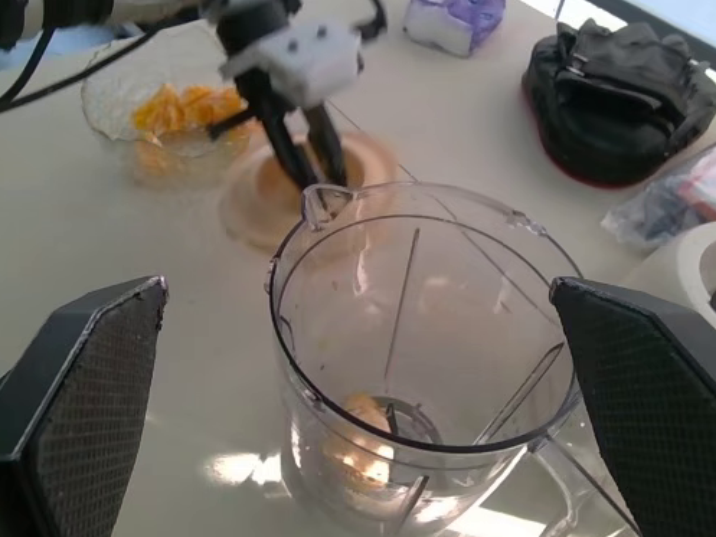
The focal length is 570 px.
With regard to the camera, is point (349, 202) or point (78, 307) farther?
point (349, 202)

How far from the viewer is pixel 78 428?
2.54 inches

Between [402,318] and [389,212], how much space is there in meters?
0.077

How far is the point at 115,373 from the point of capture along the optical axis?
7.5 cm

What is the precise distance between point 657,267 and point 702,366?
0.268 m

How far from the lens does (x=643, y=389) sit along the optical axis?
0.079 metres

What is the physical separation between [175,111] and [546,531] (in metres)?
0.457

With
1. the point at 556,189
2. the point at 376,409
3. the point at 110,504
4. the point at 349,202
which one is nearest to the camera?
the point at 110,504

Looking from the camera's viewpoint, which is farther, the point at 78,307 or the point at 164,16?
the point at 164,16

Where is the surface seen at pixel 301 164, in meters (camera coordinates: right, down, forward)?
(-0.039, -0.071, 0.387)

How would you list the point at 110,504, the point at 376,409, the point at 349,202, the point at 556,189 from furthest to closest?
the point at 556,189 → the point at 376,409 → the point at 349,202 → the point at 110,504

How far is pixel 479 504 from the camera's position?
0.357 metres

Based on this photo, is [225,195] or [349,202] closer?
[349,202]

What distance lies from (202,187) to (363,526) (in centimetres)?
30.6

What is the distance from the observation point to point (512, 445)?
19.1cm

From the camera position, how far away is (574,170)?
1.888 feet

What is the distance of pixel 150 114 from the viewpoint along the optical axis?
0.524 metres

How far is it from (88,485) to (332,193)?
0.196m

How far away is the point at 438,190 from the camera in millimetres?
262

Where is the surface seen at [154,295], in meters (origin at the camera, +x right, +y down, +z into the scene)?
(-0.035, 0.005, 0.095)

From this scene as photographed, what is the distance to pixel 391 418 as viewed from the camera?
14.81 inches

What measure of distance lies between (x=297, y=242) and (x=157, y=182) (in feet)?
1.004

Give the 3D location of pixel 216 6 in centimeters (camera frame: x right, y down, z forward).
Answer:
(-8.2, -15.3, 32.0)
